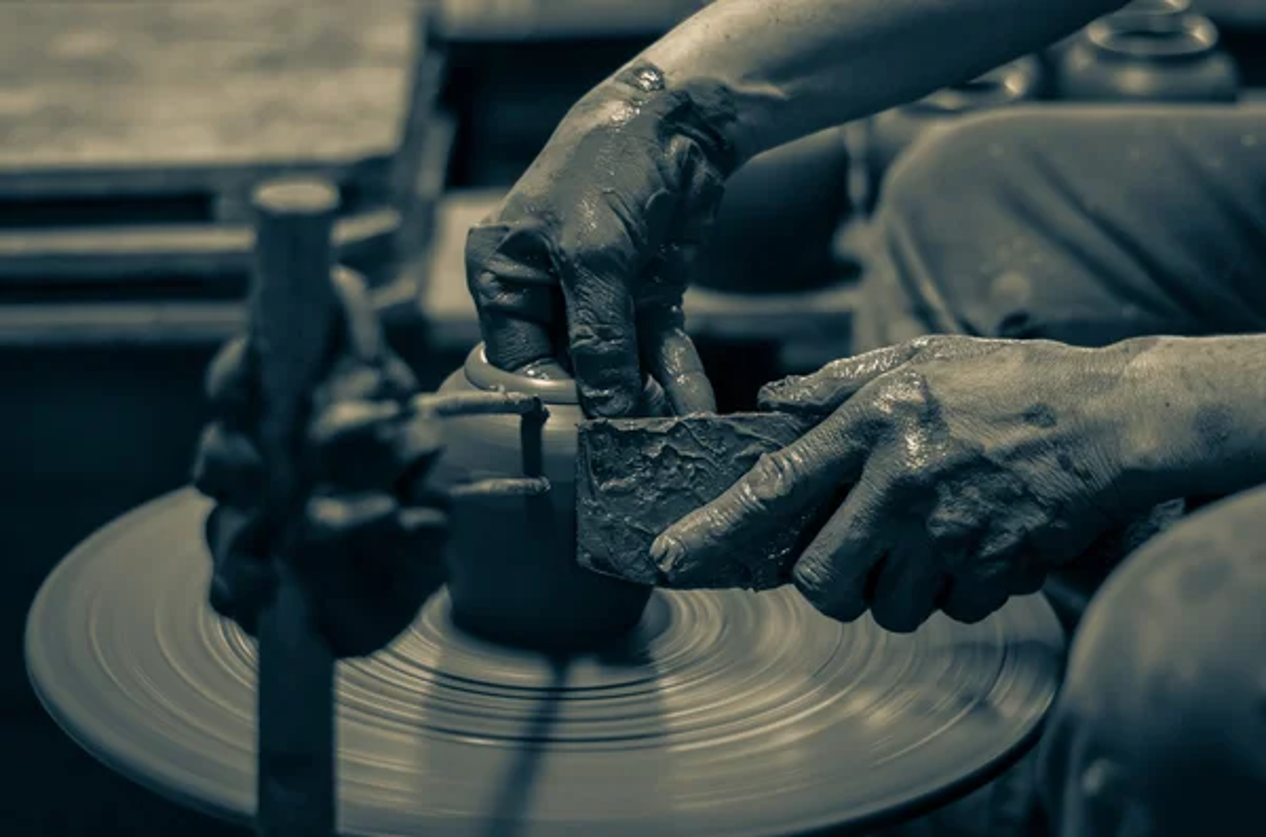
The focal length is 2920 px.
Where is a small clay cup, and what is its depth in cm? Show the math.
Position in the image: (524, 530)
Opposite edges: (480, 346), (558, 650)
Span in the image = √((558 − 480)² + (650 − 346)²) = 314 px
True span ≈ 10.8 cm
Depth = focal length × true span ÷ span in the image = 2920 × 10.8 ÷ 314 = 100.4 cm
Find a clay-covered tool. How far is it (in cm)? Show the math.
Position in the image: (674, 488)
Opposite edges: (577, 492), (807, 515)
Span in the image = √((807 − 577)² + (515 − 492)²) = 231 px
True span ≈ 7.6 cm
Depth = focal length × true span ÷ span in the image = 2920 × 7.6 ÷ 231 = 96.1 cm
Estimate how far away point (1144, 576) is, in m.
0.80
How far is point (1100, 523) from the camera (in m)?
0.95
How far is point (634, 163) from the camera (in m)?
1.03
